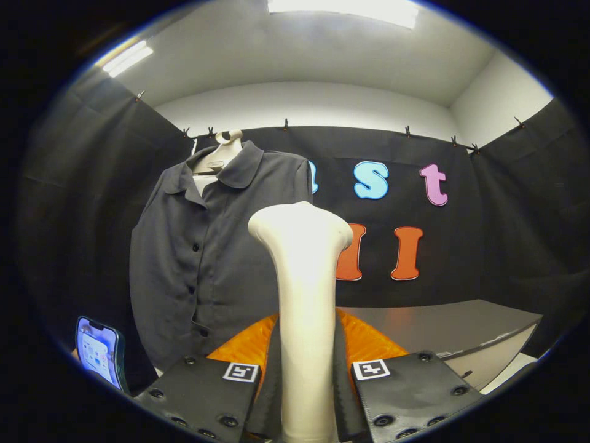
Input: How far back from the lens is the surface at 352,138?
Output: Roughly 1.155 m from the viewpoint.
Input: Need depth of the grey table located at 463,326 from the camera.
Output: I'd estimate 0.288 m.
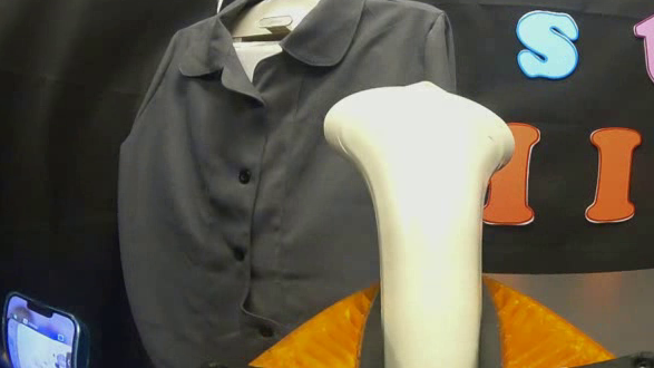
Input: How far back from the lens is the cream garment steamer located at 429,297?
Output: Roughly 0.111 m from the viewpoint.
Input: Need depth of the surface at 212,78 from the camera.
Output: I'd estimate 0.439 m.
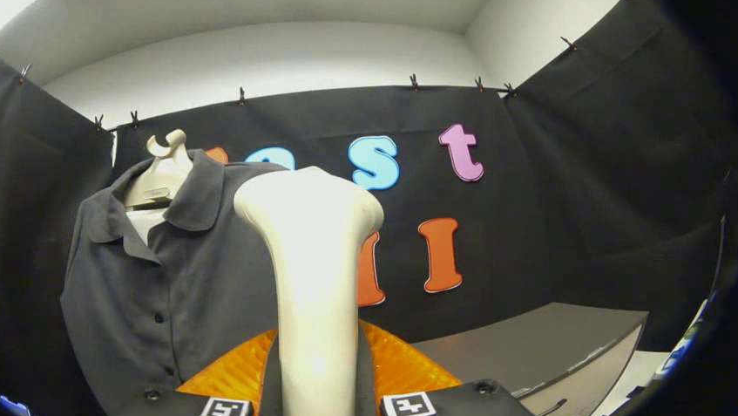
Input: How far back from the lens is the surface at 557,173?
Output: Roughly 1.150 m from the viewpoint.
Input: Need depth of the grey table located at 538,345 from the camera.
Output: I'd estimate 0.436 m.
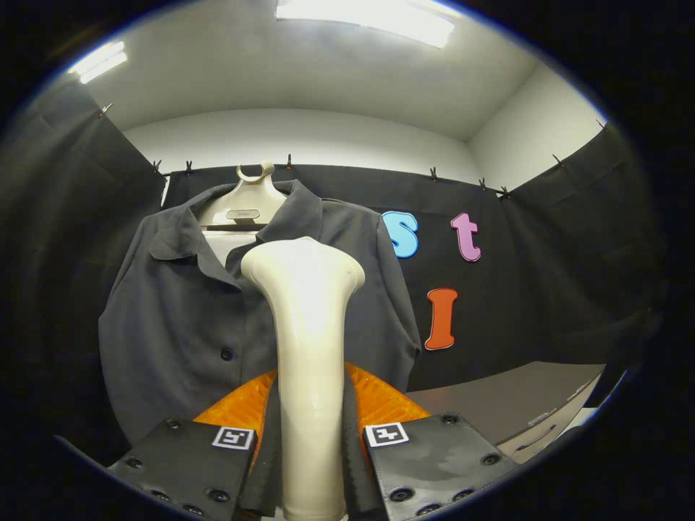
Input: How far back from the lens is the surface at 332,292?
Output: Roughly 0.141 m from the viewpoint.
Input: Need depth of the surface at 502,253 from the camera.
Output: I'd estimate 1.195 m.
